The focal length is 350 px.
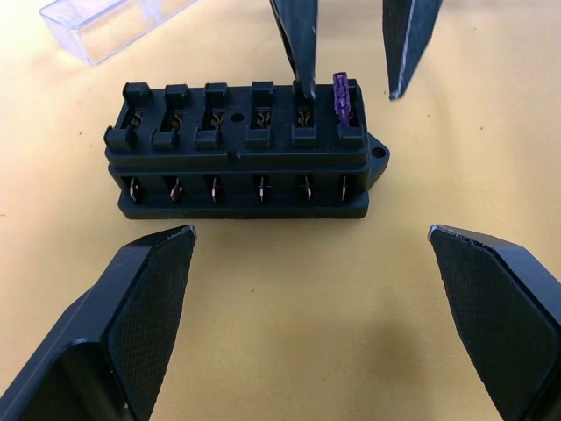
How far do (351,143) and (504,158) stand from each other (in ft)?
0.241

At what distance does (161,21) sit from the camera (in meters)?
0.211

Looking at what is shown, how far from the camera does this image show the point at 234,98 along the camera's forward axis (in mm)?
129

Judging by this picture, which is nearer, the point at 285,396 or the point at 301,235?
the point at 285,396

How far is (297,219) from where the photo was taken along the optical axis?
0.130 meters

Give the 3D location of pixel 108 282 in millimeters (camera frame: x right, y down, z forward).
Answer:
(-33, 14, 65)

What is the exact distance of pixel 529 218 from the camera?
12.2cm

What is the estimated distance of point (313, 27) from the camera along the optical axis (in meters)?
0.102

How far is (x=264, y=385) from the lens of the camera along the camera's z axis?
100 mm

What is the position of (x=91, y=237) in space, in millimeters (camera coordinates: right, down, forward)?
(-73, 11, 133)

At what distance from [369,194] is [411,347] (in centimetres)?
5.7

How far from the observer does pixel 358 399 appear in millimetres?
97

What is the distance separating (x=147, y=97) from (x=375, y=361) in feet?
0.392

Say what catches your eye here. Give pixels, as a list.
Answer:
- clear cover (105,21)

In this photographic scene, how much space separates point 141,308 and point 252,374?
0.164 feet

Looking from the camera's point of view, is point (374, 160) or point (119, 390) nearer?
point (119, 390)

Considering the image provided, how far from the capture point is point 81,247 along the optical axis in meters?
0.131

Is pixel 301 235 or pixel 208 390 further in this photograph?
pixel 301 235
